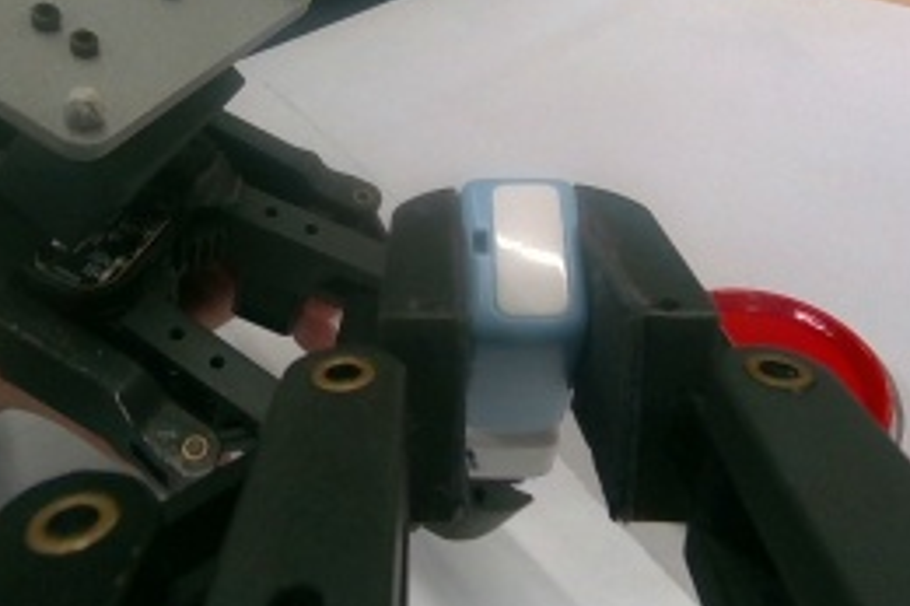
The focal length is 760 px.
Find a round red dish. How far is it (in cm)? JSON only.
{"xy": [771, 320], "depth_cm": 23.9}
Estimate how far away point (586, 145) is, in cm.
36.1
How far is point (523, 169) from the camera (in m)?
0.354
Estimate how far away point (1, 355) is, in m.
0.143
